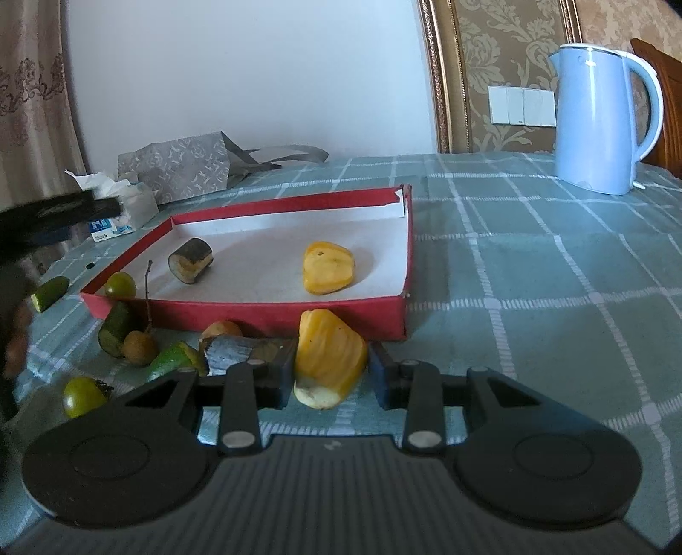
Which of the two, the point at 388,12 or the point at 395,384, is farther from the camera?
the point at 388,12

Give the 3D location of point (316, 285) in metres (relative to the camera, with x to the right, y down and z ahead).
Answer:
(-0.013, 0.010, 0.237)

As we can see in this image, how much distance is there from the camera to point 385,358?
0.362 ft

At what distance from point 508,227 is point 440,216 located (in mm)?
76

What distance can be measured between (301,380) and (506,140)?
0.717 m

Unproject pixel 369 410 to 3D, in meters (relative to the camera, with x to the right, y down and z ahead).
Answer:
(0.018, 0.070, 0.149)

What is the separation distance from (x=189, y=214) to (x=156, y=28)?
2.607 ft

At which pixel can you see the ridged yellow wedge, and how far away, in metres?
(329, 357), 0.128 metres

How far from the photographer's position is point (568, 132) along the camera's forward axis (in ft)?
1.161

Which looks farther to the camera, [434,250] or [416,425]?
[434,250]

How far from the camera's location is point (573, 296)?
18.6cm

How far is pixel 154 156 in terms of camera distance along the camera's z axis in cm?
55.2

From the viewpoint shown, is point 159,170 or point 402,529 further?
point 159,170

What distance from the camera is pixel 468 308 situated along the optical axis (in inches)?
7.92

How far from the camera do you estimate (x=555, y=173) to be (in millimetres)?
412

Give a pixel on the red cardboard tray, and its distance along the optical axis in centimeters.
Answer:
(397,273), 24.8 centimeters

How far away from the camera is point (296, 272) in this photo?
0.274m

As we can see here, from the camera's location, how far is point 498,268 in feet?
0.767

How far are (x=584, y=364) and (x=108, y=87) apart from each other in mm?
1326

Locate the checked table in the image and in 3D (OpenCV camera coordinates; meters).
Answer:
[533, 299], at (0.143, 0.019, 0.195)
